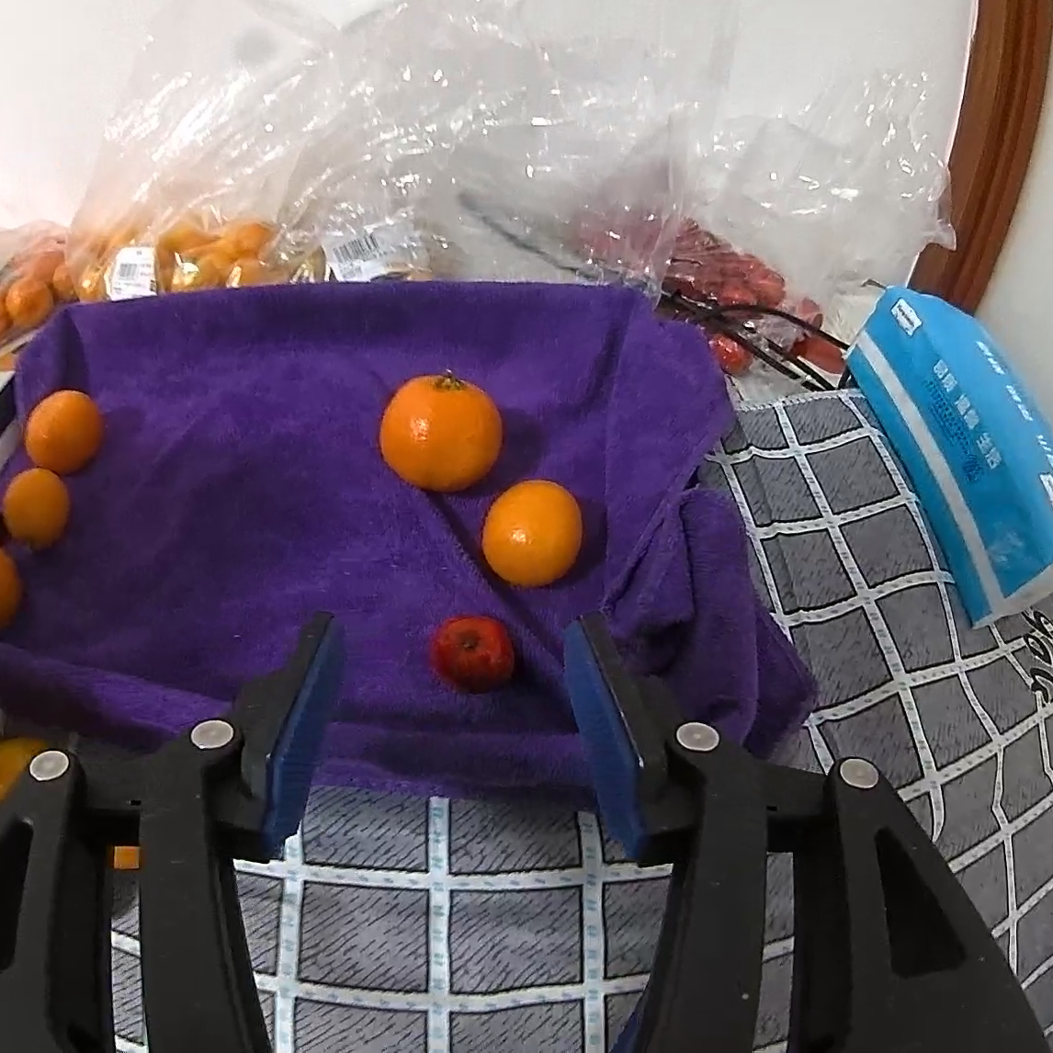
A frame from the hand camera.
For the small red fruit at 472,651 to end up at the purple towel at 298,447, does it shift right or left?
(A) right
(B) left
(B) left
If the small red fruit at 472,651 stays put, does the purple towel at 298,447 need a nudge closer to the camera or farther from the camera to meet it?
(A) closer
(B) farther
(A) closer
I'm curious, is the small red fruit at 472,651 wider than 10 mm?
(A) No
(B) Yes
(B) Yes
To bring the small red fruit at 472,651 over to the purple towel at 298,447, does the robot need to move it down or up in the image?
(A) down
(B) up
(B) up
